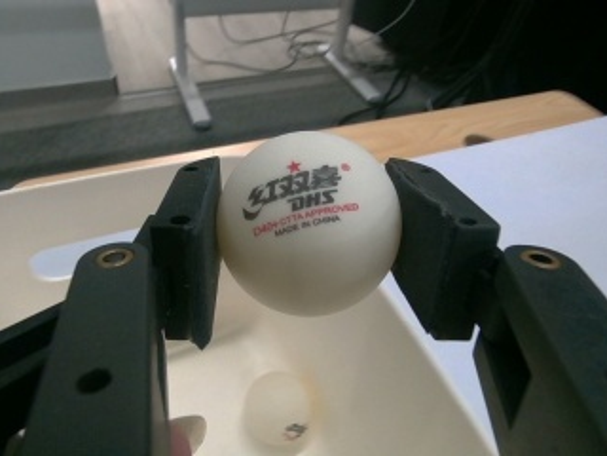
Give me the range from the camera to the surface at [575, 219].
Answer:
About 0.441 m from the camera.
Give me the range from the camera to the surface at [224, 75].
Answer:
About 1.825 m from the camera.
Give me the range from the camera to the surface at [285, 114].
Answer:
About 1.684 m from the camera.
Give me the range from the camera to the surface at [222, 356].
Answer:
About 0.270 m from the camera.
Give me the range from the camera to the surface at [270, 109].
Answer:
About 1.695 m from the camera.
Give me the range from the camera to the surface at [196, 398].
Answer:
About 0.248 m from the camera.
